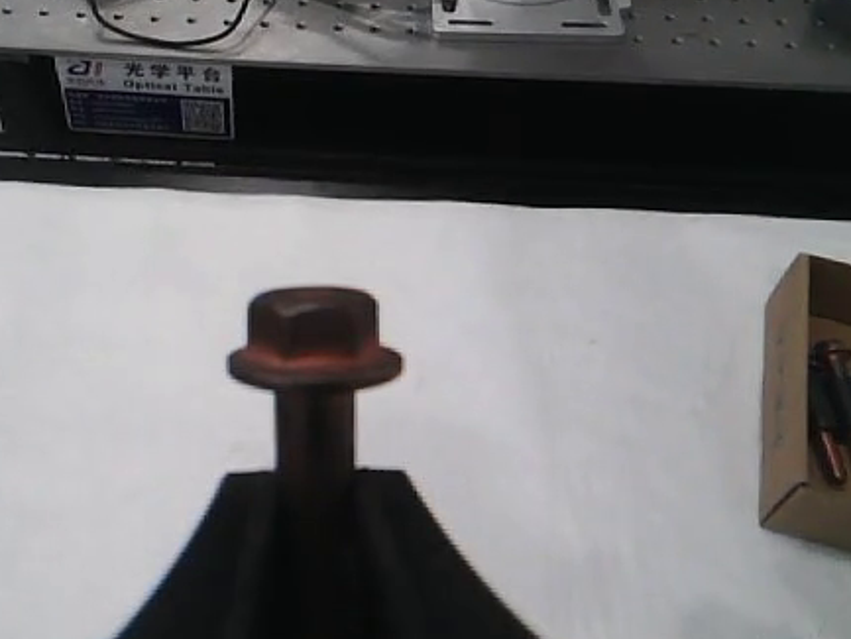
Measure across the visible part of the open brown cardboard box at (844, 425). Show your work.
Actual size ≈ 15.6 cm
Edges: (844, 262), (844, 551)
Size in the image = 551 − 262 = 289 px
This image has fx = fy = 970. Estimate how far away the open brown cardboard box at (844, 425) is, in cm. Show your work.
Depth = focal length × actual size / size in the image = 970 × 15.6 / 289 = 52.4 cm
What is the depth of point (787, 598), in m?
0.474
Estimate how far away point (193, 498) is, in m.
0.501
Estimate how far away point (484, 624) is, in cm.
8.1
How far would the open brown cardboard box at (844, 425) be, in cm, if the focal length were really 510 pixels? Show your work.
Depth = focal length × actual size / size in the image = 510 × 15.6 / 289 = 27.5 cm
